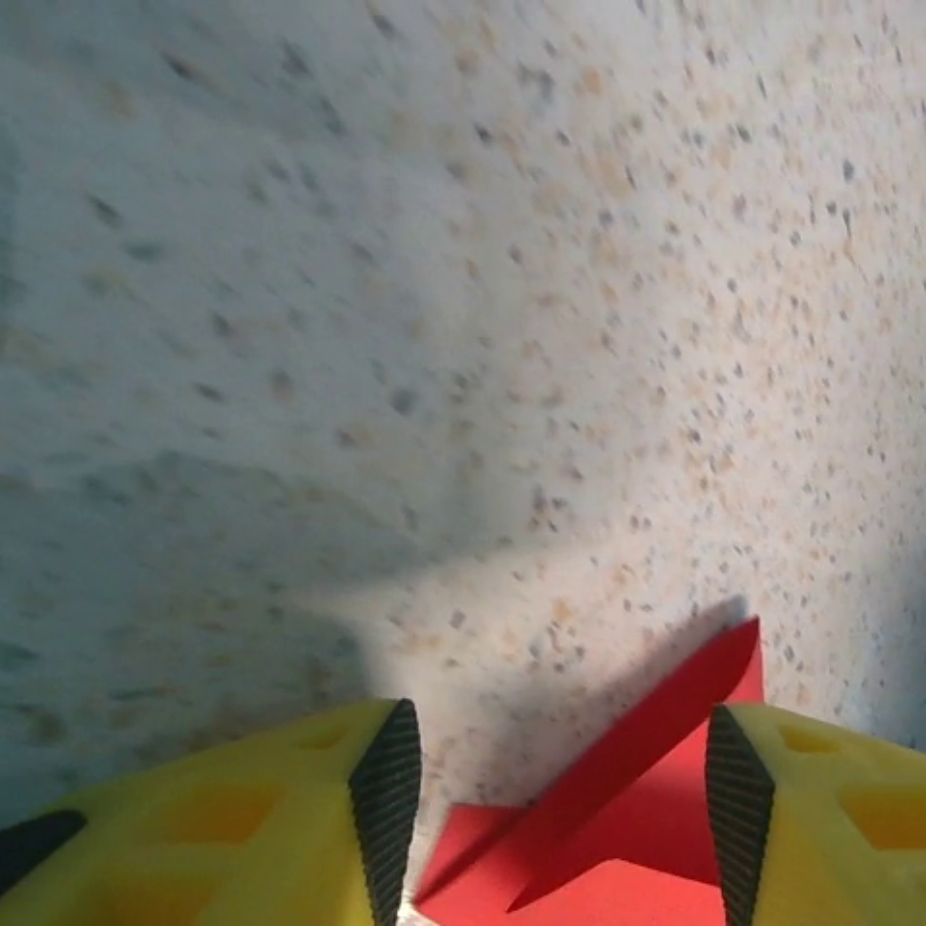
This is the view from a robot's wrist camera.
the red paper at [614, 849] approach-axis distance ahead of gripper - 0.6in
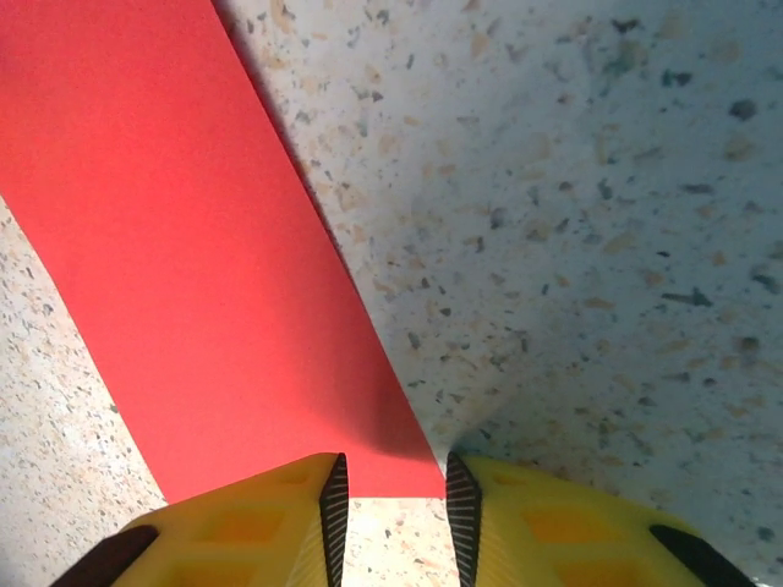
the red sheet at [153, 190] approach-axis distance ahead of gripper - 1.3in
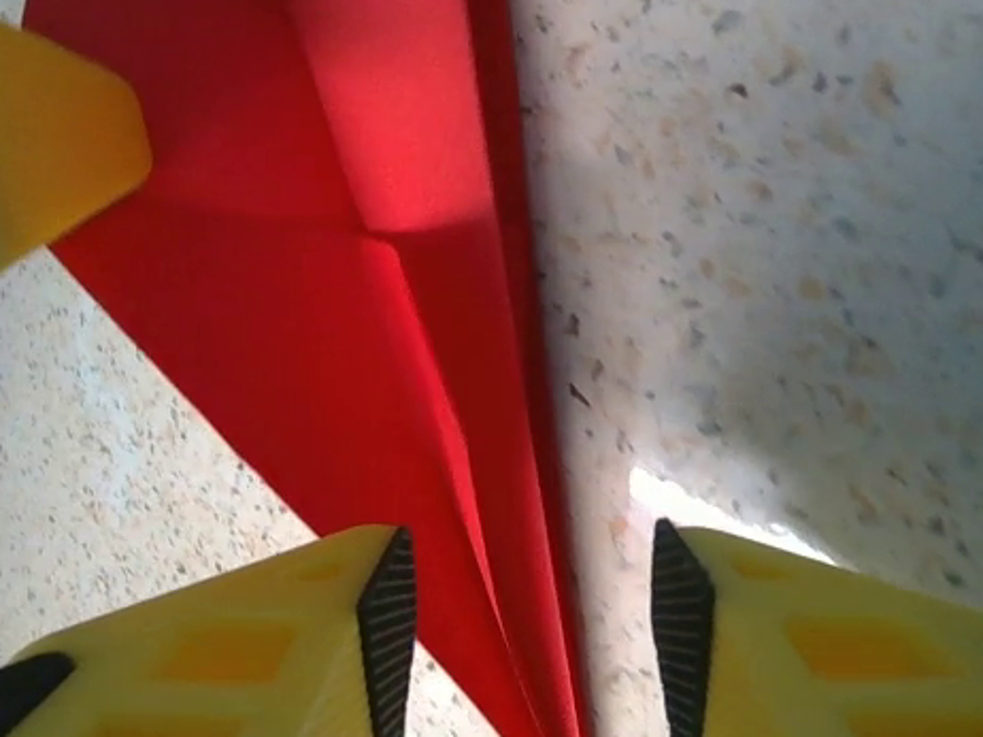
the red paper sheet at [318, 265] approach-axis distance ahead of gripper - 2.4in
